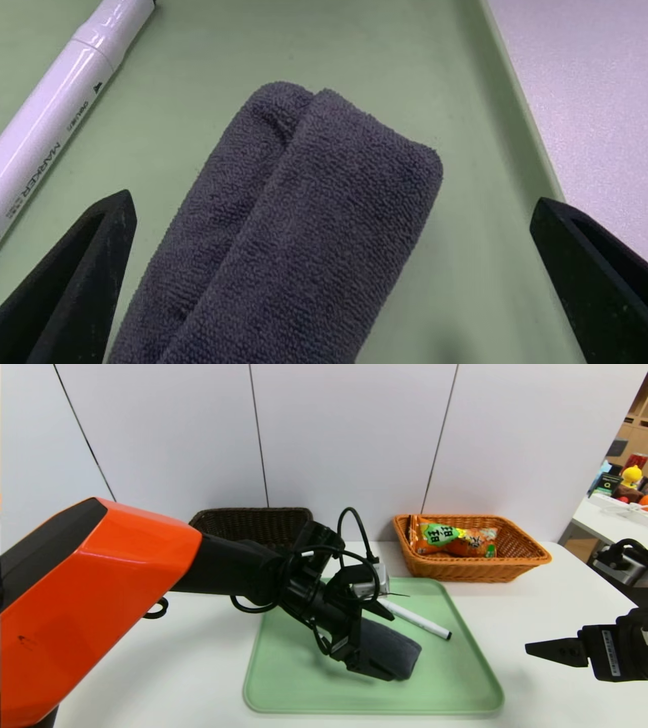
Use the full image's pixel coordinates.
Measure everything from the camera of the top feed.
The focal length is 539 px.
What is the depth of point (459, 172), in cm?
18.0
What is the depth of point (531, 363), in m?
0.16
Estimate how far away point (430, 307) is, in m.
0.17
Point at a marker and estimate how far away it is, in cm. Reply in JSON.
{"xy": [21, 156], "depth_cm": 16.8}
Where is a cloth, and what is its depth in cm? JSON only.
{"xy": [270, 274], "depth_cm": 12.1}
